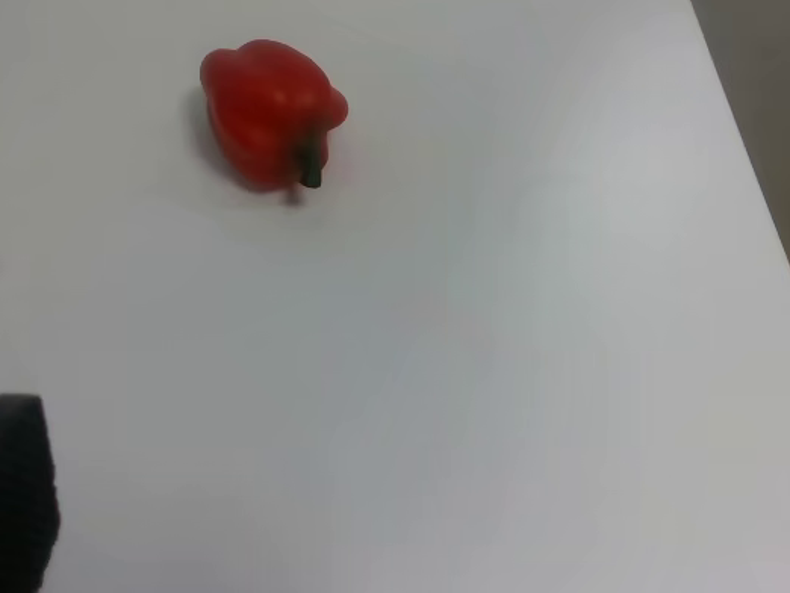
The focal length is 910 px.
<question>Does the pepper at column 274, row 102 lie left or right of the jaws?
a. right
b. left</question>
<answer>b</answer>
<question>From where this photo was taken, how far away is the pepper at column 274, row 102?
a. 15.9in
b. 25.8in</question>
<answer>a</answer>
